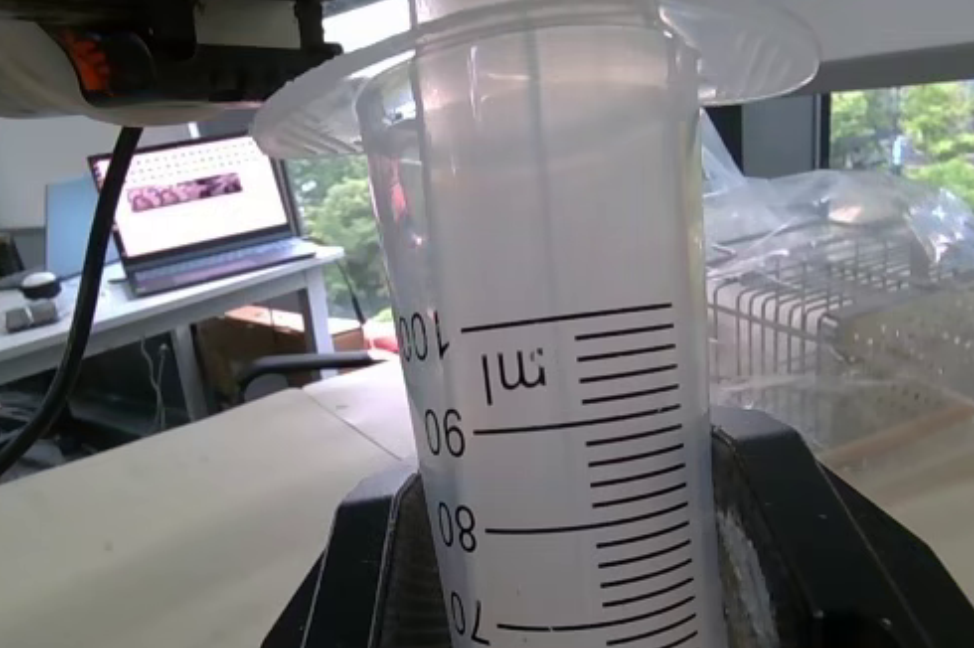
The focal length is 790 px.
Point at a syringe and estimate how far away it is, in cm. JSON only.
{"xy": [531, 140], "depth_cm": 7.3}
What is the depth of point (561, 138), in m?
0.073
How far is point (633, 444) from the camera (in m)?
0.077
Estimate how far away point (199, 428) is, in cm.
53.0
